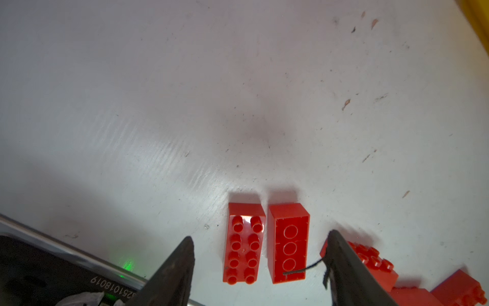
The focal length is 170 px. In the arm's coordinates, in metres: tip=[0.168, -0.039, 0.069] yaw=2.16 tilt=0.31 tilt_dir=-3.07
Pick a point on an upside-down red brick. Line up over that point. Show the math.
Upside-down red brick: at (288, 243)
Going straight down, the gripper lands at: (233, 194)
Error right in the picture ≈ 0.047 m
Error up in the picture ≈ -0.037 m
Picture right, in the arm's axes = (cos(yaw), sin(yaw)) = (cos(2.16), sin(2.16)) = (-0.556, 0.831)
Picture up, in the arm's axes = (-sin(yaw), cos(yaw)) = (-0.831, -0.556)
Move = error right × picture right + error up × picture up = 0.047 × (-0.556, 0.831) + (-0.037) × (-0.831, -0.556) = (0.005, 0.060) m
New position = tip + move = (0.168, -0.039) + (0.005, 0.060) = (0.173, 0.021) m
Length of the move = √(0.005² + 0.060²) = 0.060 m
Lined up before the move (within 0.02 m)? 0.060 ≥ 0.02, so no
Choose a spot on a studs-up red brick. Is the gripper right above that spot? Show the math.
Studs-up red brick: at (244, 243)
Going straight down, the gripper lands at: (233, 194)
Error right in the picture ≈ 0.009 m
Error up in the picture ≈ -0.036 m
Picture right, in the arm's axes = (cos(yaw), sin(yaw)) = (cos(2.16), sin(2.16)) = (-0.556, 0.831)
Picture up, in the arm's axes = (-sin(yaw), cos(yaw)) = (-0.831, -0.556)
Move = error right × picture right + error up × picture up = 0.009 × (-0.556, 0.831) + (-0.036) × (-0.831, -0.556) = (0.025, 0.027) m
New position = tip + move = (0.168, -0.039) + (0.025, 0.027) = (0.193, -0.012) m
Length of the move = √(0.025² + 0.027²) = 0.037 m
Lined up (within 0.02 m)? 0.037 ≥ 0.02, so no
